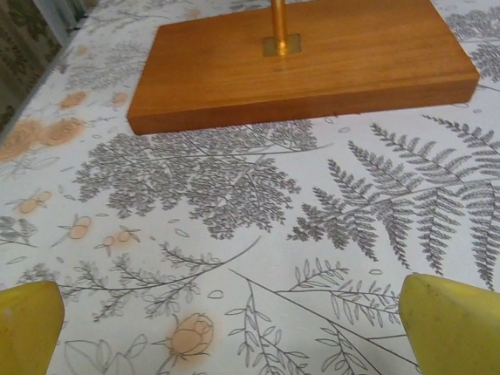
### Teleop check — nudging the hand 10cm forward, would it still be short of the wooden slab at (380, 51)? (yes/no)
Yes

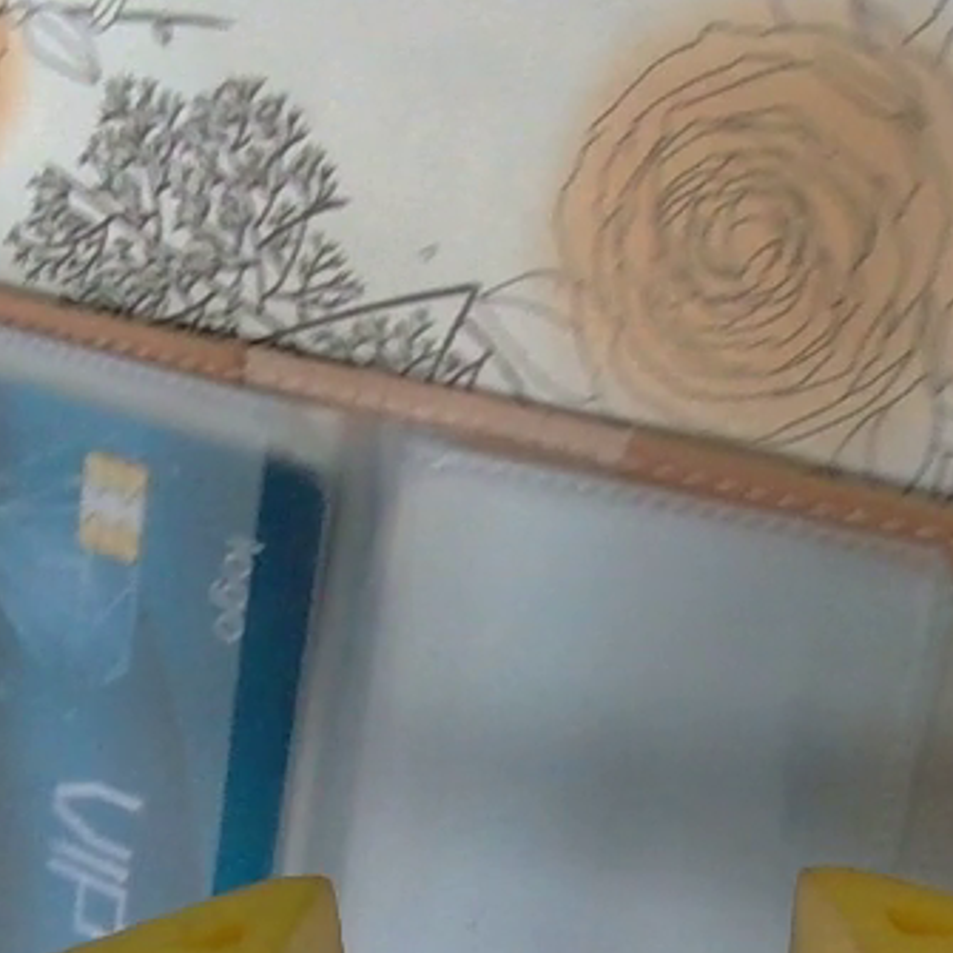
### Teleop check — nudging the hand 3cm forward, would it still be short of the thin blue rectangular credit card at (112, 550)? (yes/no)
Yes

